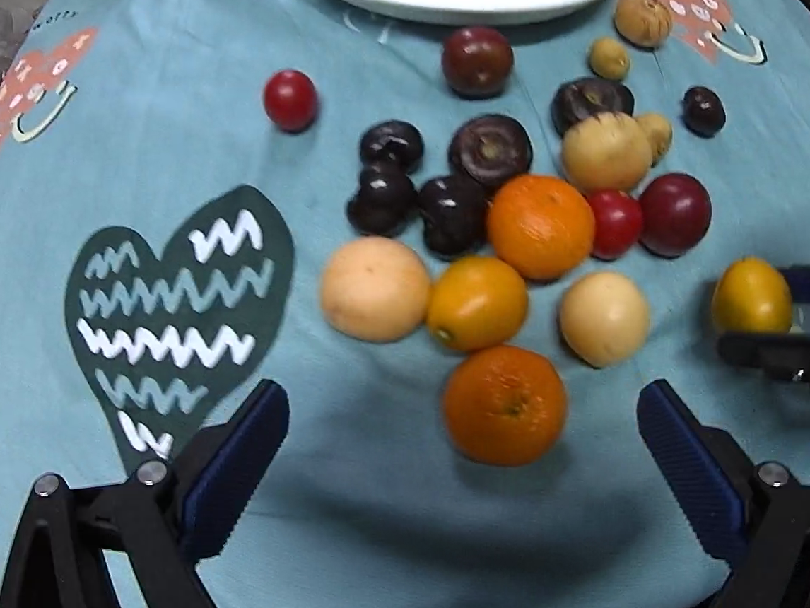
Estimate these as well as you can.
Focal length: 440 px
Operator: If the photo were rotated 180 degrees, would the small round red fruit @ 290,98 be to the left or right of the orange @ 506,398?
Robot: right
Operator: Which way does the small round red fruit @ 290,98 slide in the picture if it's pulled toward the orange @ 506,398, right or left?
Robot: right
